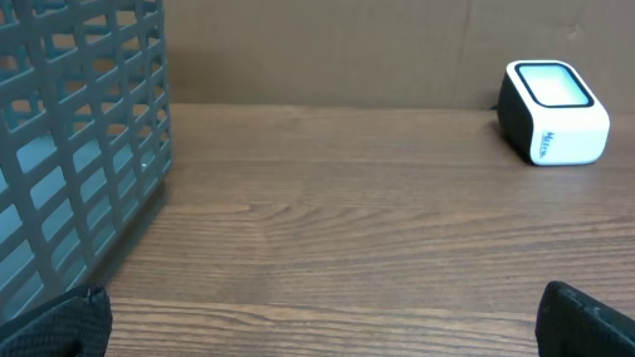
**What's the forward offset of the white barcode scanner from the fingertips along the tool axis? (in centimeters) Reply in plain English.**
In the pointing direction, the distance still to close between the jaws and the white barcode scanner is 35.5 centimetres.

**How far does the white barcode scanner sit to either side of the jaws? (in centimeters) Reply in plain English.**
Seen from the wrist camera, the white barcode scanner is offset from the fingertips by 26.2 centimetres to the right.

